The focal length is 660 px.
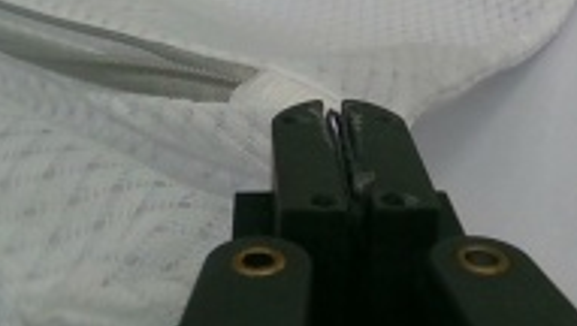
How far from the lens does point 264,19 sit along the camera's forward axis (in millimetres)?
278

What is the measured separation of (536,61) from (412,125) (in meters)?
0.07

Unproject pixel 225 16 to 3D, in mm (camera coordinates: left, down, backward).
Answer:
(27, -62, -276)

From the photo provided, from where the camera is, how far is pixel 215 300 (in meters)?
0.07

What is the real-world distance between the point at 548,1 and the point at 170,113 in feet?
0.61

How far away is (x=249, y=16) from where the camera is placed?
279mm

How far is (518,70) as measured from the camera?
25.7cm

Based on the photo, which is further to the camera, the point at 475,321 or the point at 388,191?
the point at 388,191

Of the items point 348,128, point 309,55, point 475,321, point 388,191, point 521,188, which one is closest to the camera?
point 475,321

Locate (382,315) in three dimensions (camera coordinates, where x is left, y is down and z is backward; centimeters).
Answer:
(-1.2, 1.9, -8.2)

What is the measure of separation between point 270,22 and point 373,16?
4.5 cm

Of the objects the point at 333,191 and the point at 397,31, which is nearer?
the point at 333,191

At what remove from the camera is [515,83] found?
0.25 meters

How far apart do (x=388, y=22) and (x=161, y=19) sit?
0.10 m

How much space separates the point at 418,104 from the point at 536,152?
0.04m

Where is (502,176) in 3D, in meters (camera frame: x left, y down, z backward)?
(-0.071, 0.004, -0.216)

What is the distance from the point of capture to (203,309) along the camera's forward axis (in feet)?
0.22

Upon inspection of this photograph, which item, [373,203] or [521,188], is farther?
[521,188]

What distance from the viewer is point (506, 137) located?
22.9cm

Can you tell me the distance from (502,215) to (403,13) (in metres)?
0.12

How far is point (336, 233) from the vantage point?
0.08m

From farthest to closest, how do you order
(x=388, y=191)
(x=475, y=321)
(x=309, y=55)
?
(x=309, y=55) → (x=388, y=191) → (x=475, y=321)

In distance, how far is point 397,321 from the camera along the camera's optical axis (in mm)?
82
